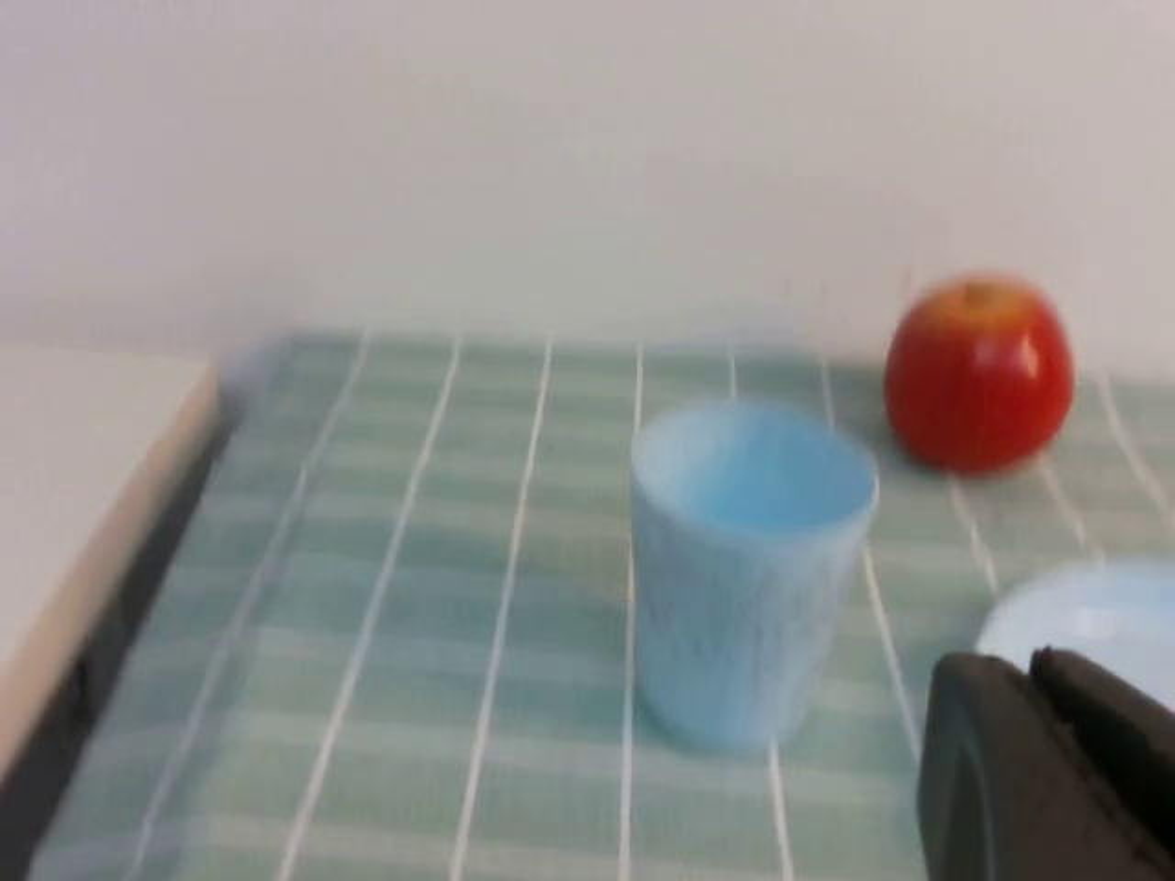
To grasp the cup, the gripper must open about 6.7 centimetres.
